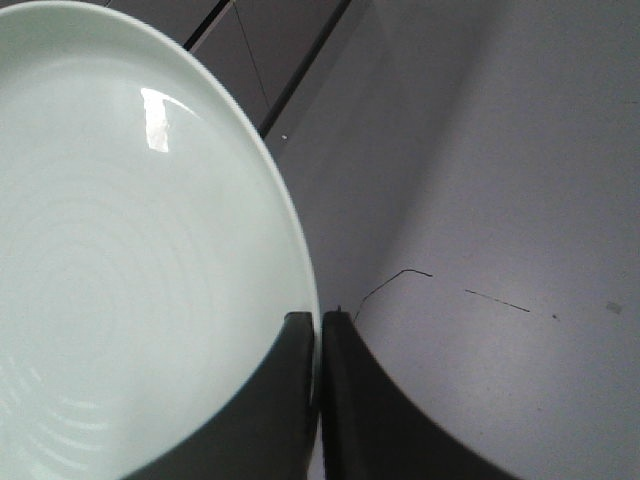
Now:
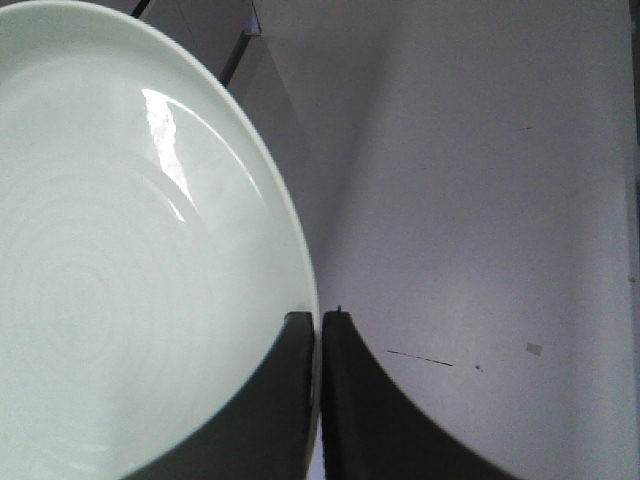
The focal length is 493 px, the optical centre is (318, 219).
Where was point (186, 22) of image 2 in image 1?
out of view
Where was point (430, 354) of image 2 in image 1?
[507, 300]
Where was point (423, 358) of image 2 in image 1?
[499, 302]
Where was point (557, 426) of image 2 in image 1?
[630, 381]
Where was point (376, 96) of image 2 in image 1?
[477, 55]
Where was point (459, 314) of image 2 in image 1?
[541, 267]
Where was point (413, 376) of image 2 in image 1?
[487, 317]
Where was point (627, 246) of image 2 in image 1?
out of view
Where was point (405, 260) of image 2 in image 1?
[490, 211]
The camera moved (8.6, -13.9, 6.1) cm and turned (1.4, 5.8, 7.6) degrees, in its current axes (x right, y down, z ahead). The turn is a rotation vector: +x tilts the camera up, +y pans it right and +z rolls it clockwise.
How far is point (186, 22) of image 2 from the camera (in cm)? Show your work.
Same point in image 1: out of view, so can't triangulate
Depth ≈ 134.0 cm
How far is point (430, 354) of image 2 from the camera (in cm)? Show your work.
Same point in image 1: (507, 300)
Lens distortion: small
With the camera's turn undone = (507, 300) rotated by (-1.4, -5.8, -7.6) degrees = (462, 288)
Disparity in y = 288 - 354 = -66 px
Pixels from centre = 288 - 219 = 69 px
Depth = (focal length * move down - pixels from centre * move ahead) / disparity = (493 * (-13.9) - 69 * 6.1) / (-66) = (-6852.7 - 420.9) / (-66) = -7273.6 / (-66) = 110.2 cm
